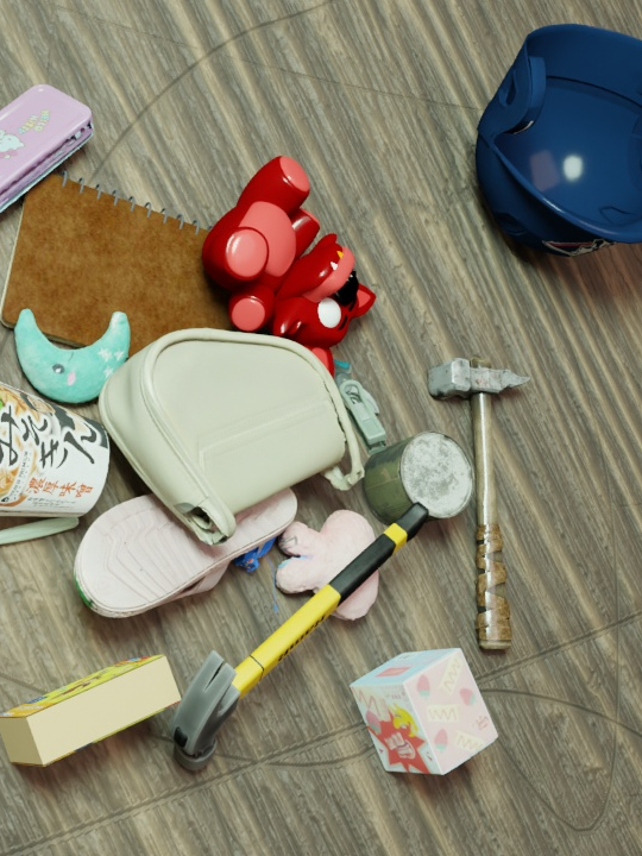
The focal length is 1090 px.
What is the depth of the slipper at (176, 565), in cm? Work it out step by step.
Edge pixels: (73, 577), (297, 498)
Physical span across the line of sight ≈ 21.4 cm
Span in the image = √((297 − 73)² + (577 − 498)²) = 238 px
Depth = focal length × physical span / span in the image = 1090 × 21.4 / 238 = 98.0 cm
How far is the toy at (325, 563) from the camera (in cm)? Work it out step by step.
Edge pixels: (339, 510), (339, 619)
Physical span across the line of sight ≈ 10.7 cm
Span in the image = 619 − 510 = 109 px
Depth = focal length × physical span / span in the image = 1090 × 10.7 / 109 = 107.0 cm
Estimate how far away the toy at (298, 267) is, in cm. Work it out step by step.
Edge pixels: (237, 202), (335, 372)
Physical span across the line of sight ≈ 19.1 cm
Span in the image = √((335 − 237)² + (372 − 202)²) = 196 px
Depth = focal length × physical span / span in the image = 1090 × 19.1 / 196 = 106.2 cm
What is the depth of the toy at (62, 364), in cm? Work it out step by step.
Edge pixels: (17, 356), (128, 356)
Physical span across the line of sight ≈ 10.1 cm
Span in the image = 128 − 17 = 111 px
Depth = focal length × physical span / span in the image = 1090 × 10.1 / 111 = 99.2 cm
